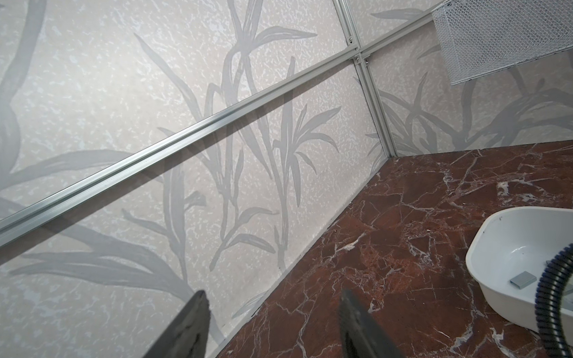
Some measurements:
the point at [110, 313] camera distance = 0.392 metres
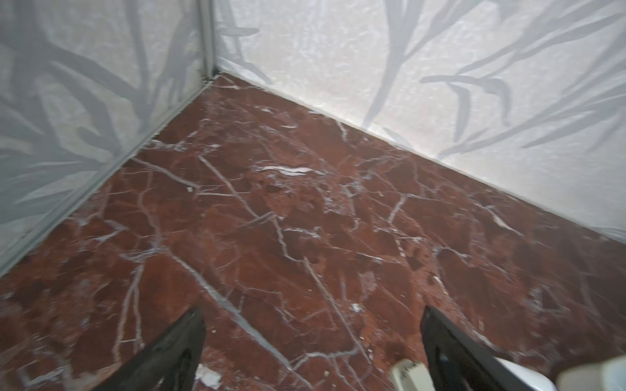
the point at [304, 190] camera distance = 0.376 metres
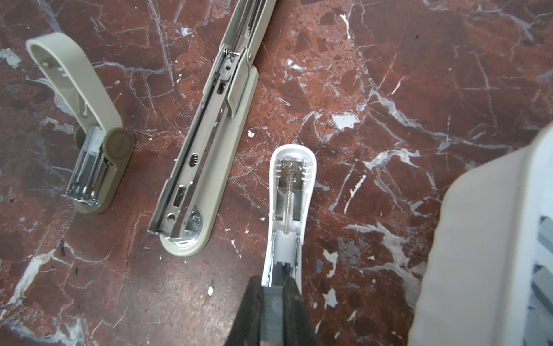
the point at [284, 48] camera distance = 0.179 metres
